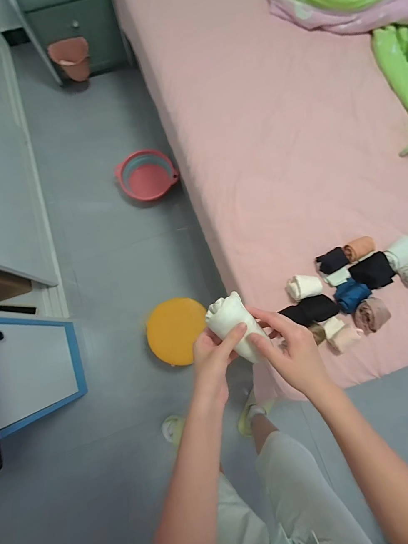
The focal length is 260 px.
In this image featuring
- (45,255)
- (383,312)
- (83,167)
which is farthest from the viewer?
(83,167)

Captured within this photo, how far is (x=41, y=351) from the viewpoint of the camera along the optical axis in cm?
92.7

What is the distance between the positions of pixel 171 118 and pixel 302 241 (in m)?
0.579

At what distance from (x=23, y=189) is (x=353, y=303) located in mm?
1484

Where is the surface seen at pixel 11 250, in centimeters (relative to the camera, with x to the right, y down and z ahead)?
(-83.5, -9.3, 114.3)

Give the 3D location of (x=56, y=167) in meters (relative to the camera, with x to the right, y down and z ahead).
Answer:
(-0.796, -0.566, 1.423)

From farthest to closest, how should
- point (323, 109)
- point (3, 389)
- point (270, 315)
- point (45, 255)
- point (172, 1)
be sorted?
point (45, 255), point (172, 1), point (323, 109), point (3, 389), point (270, 315)

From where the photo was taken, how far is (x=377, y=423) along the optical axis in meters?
1.339

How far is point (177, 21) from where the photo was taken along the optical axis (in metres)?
0.964

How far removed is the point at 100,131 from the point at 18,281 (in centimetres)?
96.8

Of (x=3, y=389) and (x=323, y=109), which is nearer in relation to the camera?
(x=3, y=389)

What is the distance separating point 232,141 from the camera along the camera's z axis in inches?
31.59

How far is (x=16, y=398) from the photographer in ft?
2.567

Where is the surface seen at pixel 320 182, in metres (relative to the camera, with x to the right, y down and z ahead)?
(0.345, -0.266, 0.781)

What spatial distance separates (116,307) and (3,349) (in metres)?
0.668

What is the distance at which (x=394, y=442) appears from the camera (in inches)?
51.11

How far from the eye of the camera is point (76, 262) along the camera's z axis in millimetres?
1345

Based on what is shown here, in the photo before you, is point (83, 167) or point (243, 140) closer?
point (243, 140)

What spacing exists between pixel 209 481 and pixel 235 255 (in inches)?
20.50

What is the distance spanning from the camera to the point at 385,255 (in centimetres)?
68.5

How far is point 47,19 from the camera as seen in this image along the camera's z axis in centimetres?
120.0

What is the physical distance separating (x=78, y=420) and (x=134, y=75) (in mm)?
1915

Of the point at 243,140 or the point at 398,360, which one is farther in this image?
the point at 243,140
